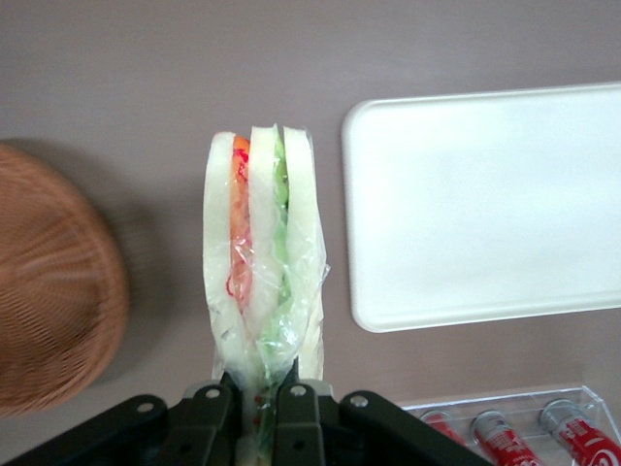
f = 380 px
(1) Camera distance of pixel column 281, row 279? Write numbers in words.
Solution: One hundred twenty-seven millimetres.
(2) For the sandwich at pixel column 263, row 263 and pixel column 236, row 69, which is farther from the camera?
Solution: Pixel column 236, row 69.
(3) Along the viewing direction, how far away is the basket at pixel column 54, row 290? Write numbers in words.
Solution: Four hundred twelve millimetres.
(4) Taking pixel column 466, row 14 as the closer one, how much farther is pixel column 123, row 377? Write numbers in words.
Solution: Eighty millimetres.
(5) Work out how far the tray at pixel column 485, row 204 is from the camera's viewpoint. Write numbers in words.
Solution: Four hundred thirty-one millimetres.
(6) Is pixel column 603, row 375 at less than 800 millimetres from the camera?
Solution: Yes.
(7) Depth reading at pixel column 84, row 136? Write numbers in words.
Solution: Three hundred eighty-nine millimetres.
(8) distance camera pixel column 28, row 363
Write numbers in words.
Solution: Four hundred thirty-three millimetres.
